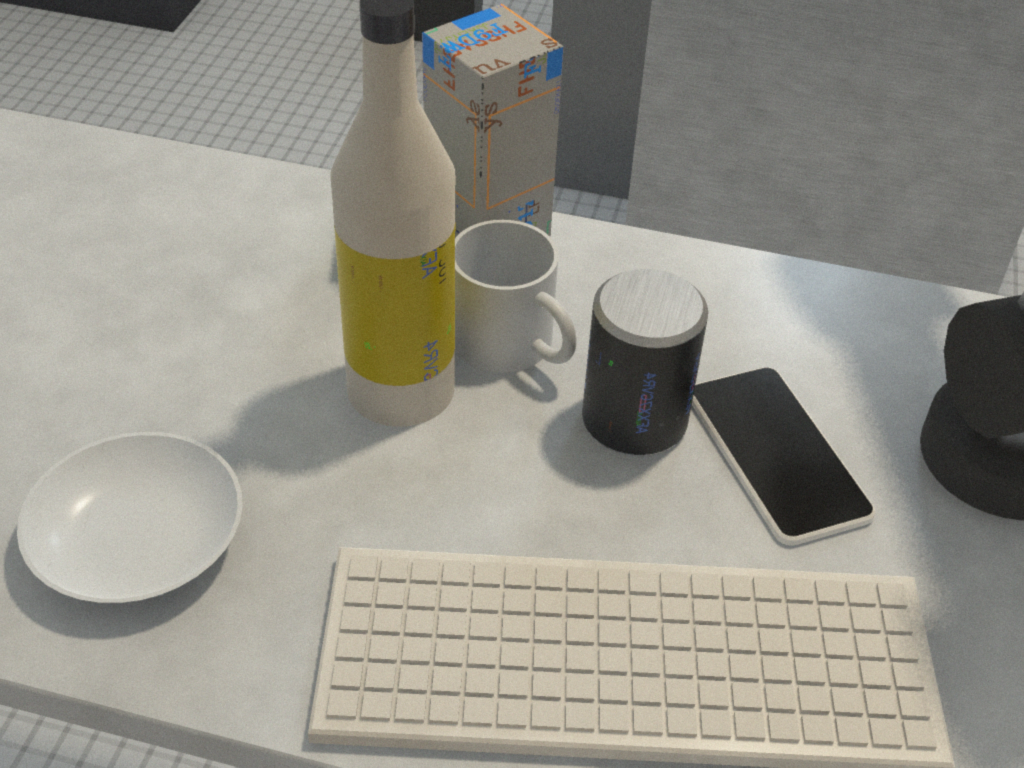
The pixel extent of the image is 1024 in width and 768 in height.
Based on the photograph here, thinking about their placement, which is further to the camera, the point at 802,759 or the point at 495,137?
the point at 495,137

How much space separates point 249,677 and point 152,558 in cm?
10.8

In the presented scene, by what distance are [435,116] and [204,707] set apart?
0.43 metres

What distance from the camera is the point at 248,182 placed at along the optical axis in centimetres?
110.7

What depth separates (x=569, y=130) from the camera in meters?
2.57

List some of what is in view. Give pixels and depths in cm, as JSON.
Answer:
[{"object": "keyboard", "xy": [627, 662], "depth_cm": 77.3}, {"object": "can", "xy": [643, 361], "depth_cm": 83.8}]

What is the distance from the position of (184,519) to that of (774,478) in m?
0.39

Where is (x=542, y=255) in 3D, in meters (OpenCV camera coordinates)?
(0.022, -0.092, 0.957)

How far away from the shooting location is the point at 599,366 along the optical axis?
0.86 m

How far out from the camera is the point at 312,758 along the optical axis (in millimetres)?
739

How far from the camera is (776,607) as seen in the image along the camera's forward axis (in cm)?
80.0

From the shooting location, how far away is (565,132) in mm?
2573

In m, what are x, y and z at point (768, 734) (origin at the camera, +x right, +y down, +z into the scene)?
(0.143, 0.196, 0.743)

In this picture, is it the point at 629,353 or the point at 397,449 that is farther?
the point at 397,449

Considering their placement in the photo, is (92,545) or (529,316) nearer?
(92,545)

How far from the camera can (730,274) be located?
3.425 feet

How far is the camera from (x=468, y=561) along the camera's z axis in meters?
0.82

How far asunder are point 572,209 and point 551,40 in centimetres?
172.5
